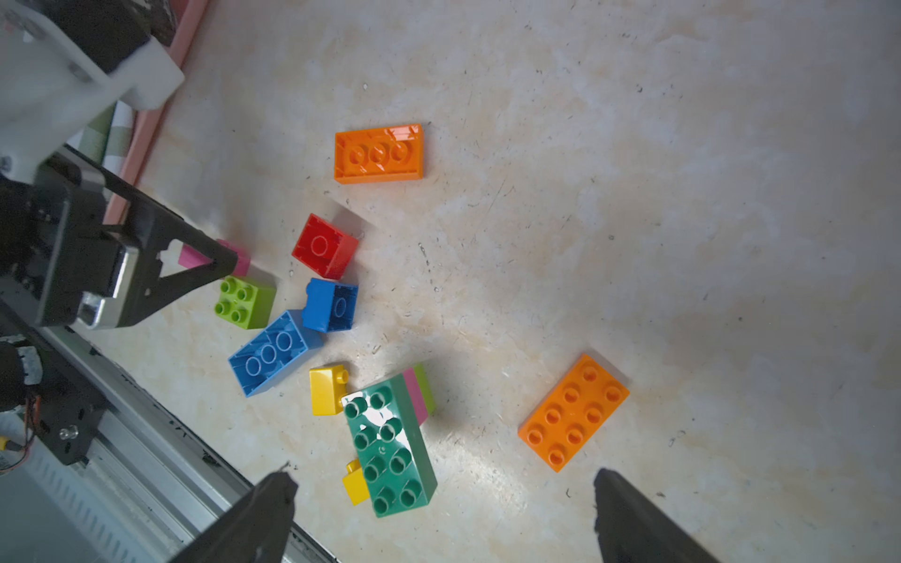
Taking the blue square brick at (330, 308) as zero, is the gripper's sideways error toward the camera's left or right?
right
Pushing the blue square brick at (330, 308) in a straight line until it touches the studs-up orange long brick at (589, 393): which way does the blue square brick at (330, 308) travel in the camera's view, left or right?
right
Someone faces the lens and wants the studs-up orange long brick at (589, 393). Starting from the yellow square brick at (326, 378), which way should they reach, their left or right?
left
